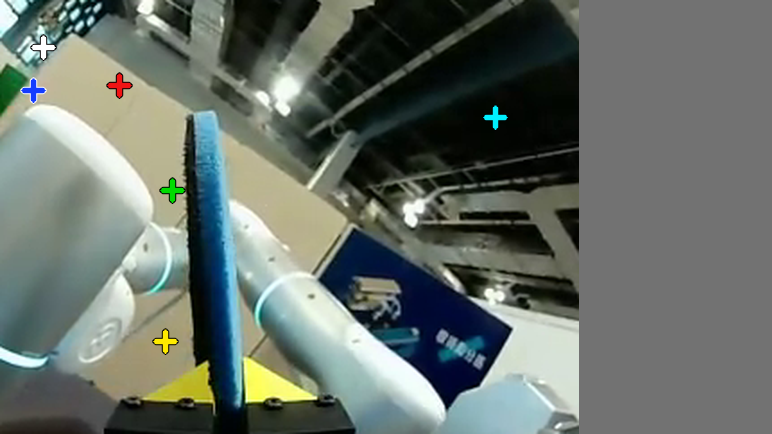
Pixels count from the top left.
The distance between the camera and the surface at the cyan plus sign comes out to 5.4 m.
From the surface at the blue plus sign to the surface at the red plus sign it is 0.6 m.
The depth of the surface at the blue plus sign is 2.0 m.
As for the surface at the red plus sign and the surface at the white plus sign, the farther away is the surface at the white plus sign.
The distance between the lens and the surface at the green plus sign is 2.1 m.
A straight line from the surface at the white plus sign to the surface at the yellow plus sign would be 8.4 m long.
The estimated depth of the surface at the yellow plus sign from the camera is 2.0 m.
